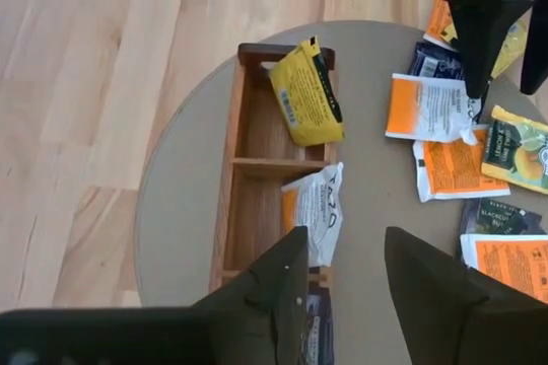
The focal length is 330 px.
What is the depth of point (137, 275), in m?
0.254
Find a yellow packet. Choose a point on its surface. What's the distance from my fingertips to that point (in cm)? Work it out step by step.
Where the fingertips would meet: pixel (351, 240), depth ≈ 10.9 cm
Yellow packet: pixel (309, 93), depth ≈ 22.1 cm
Forward = object depth - fingertip depth = 22.1 - 10.9 = 11.2 cm
Right of the fingertips ≈ -1.8 cm
Down from the fingertips ≈ -8.0 cm
Distance = sqrt(forward^2 + right^2 + down^2) = sqrt(11.2^2 + (-1.8)^2 + (-8.0)^2) = 13.9 cm
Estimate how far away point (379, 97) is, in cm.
29.8
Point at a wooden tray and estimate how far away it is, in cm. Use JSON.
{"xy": [264, 161], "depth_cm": 22.8}
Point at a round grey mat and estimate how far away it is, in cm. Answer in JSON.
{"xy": [373, 183], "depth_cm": 27.9}
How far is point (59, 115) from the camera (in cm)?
28.2
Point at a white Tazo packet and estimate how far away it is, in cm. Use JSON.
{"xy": [322, 212], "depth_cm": 20.5}
